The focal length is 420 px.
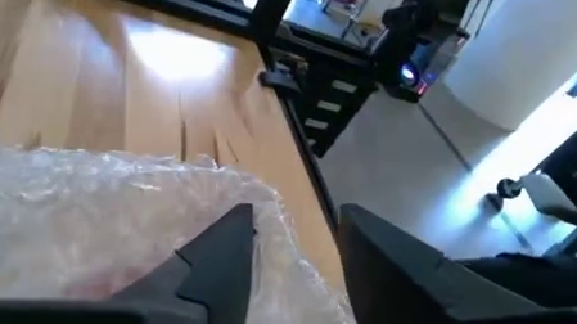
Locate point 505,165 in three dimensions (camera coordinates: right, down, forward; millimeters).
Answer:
(1501, 20, 2985)

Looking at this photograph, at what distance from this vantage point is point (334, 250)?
1.239 ft

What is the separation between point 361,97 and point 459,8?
0.696 feet

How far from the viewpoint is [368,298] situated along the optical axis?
9.8cm

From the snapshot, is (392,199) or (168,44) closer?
(168,44)

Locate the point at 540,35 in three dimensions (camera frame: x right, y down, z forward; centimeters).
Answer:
(179.9, -91.0, 306.5)

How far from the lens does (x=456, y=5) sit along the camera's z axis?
694mm

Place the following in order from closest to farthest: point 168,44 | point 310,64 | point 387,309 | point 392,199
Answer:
point 387,309
point 168,44
point 310,64
point 392,199

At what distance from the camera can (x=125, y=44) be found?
1.507ft

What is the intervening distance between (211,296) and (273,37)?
60.3 centimetres

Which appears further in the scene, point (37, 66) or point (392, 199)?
point (392, 199)

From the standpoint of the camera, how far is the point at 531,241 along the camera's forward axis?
230.3 centimetres

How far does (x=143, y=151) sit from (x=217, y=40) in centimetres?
27.9

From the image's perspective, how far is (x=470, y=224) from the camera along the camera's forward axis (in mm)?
2157

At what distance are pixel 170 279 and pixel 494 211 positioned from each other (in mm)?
2612

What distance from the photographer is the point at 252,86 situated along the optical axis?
0.528 meters

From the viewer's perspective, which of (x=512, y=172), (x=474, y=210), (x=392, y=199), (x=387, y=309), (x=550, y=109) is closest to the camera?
(x=387, y=309)

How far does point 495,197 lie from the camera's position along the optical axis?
99.27 inches

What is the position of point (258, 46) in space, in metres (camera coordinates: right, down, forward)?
(-0.046, -0.175, 0.628)

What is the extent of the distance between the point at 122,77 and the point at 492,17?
354.5 centimetres

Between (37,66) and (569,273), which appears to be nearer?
(37,66)

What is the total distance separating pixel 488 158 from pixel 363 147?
1.211 metres

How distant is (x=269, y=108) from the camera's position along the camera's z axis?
50.6 cm
